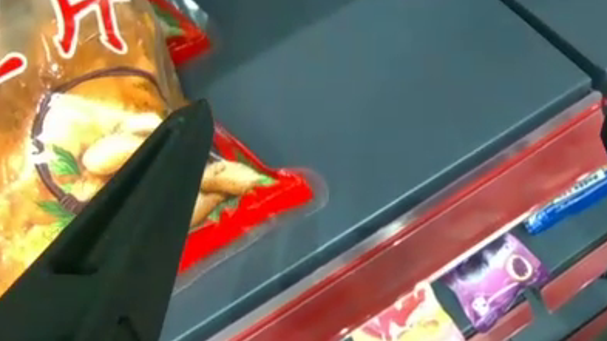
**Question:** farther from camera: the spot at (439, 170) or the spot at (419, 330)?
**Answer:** The spot at (419, 330) is the more distant one.

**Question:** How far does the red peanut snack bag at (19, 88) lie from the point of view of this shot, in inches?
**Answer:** Roughly 8.8 inches.

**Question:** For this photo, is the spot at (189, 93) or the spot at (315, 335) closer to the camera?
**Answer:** The spot at (315, 335) is nearer the lens.

